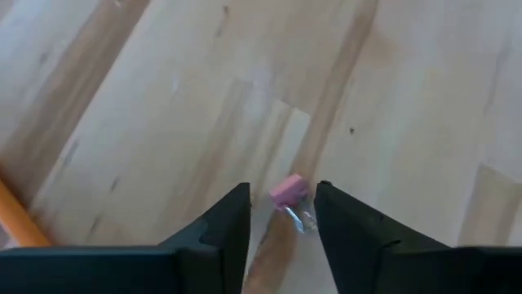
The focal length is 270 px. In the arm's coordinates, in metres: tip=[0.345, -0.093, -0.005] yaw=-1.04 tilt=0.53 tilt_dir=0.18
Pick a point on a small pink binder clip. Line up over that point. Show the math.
Small pink binder clip: at (287, 193)
Where the gripper would land: (284, 195)
Gap right in the picture ≈ 0.001 m
Gap up in the picture ≈ 0.000 m
Picture right, in the arm's axes = (cos(yaw), sin(yaw)) = (cos(-1.04), sin(-1.04)) = (0.506, -0.862)
Picture up, in the arm's axes = (-sin(yaw), cos(yaw)) = (0.862, 0.506)
Move = gap right × picture right + gap up × picture up = 0.001 × (0.506, -0.862) + 0.000 × (0.862, 0.506) = (0.001, -0.001) m
Target = tip + move = (0.345, -0.093) + (0.001, -0.001) = (0.346, -0.094) m
Length of the move = √(0.001² + (-0.001)²) = 0.001 m
Already lined up (within 0.02 m)? 0.001 < 0.02, so yes
